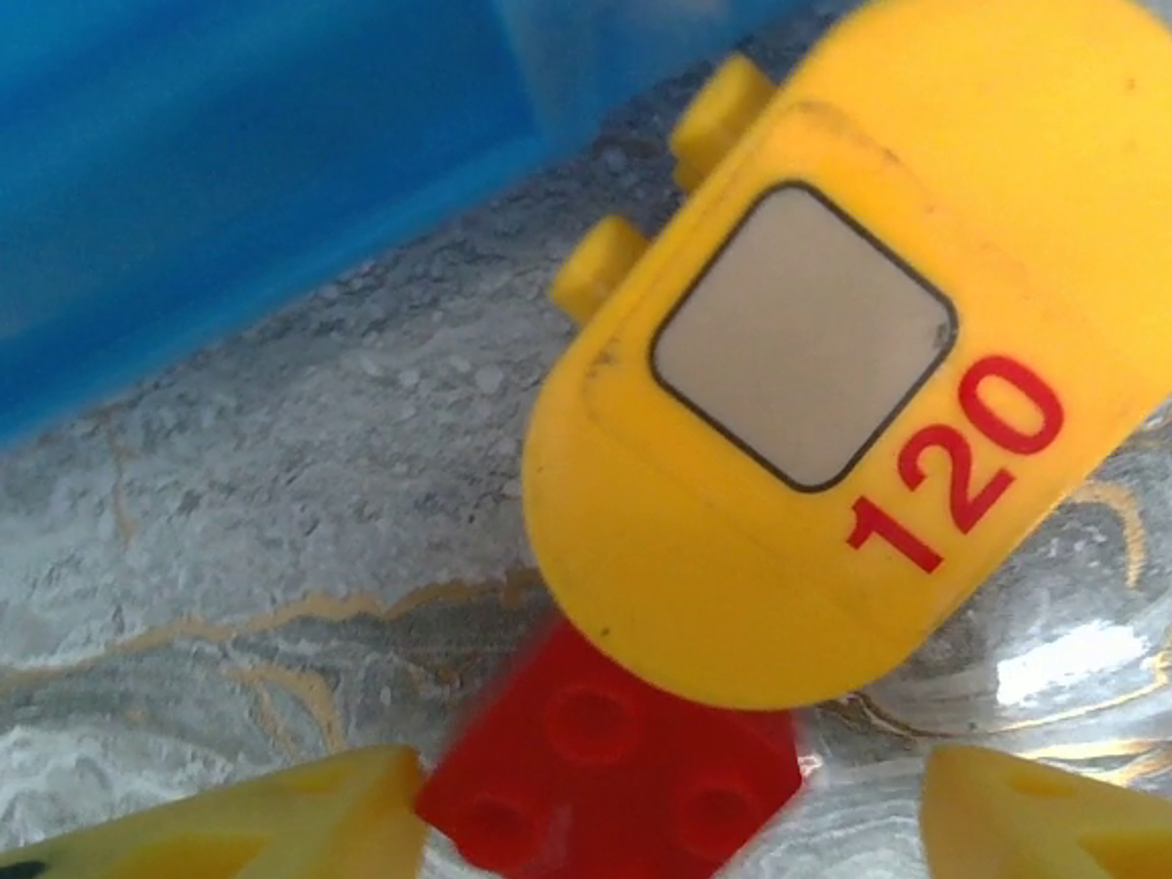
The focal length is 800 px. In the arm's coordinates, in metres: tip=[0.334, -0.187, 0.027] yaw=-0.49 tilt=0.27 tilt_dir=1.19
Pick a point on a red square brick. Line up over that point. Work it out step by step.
Red square brick: pixel (611, 806)
Going straight down, the gripper lands at: (672, 789)
Offset right in the picture ≈ -0.006 m
Offset up in the picture ≈ 0.003 m
Picture right, in the arm's axes = (cos(yaw), sin(yaw)) = (cos(-0.49), sin(-0.49)) = (0.882, -0.471)
Picture up, in the arm's axes = (-sin(yaw), cos(yaw)) = (0.471, 0.882)
Move = offset right × picture right + offset up × picture up = -0.006 × (0.882, -0.471) + 0.003 × (0.471, 0.882) = (-0.004, 0.005) m
New position = tip + move = (0.334, -0.187) + (-0.004, 0.005) = (0.330, -0.182) m
Distance to move = √((-0.004)² + 0.005²) = 0.006 m
Lined up before moving (within 0.02 m)? 0.006 < 0.02, so yes
